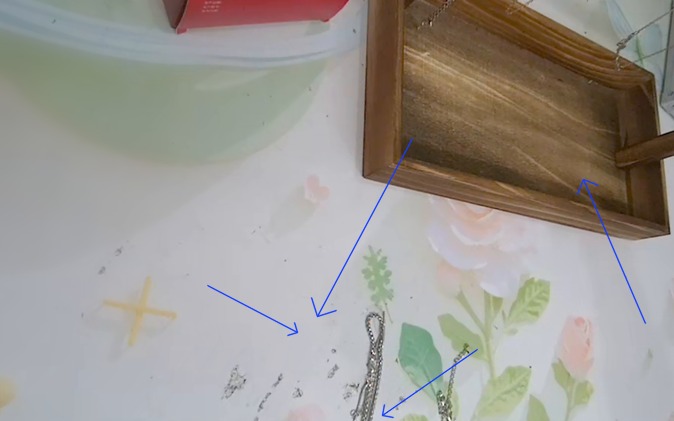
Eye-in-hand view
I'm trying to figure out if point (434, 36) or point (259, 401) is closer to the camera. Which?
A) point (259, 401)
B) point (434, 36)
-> A
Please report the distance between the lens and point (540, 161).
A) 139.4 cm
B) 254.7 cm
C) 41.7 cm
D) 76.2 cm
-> C
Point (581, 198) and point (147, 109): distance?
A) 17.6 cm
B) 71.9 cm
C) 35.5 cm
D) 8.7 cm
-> C
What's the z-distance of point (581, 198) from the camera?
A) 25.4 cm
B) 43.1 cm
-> B
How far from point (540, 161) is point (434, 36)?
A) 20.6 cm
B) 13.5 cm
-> B
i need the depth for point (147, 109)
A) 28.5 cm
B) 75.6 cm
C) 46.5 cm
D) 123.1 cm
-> A
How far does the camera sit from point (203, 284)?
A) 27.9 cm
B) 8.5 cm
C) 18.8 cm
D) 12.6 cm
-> A
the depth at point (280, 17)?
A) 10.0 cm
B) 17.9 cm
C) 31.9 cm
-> C
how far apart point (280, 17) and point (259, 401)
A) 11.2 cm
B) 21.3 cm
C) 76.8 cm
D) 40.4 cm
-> B
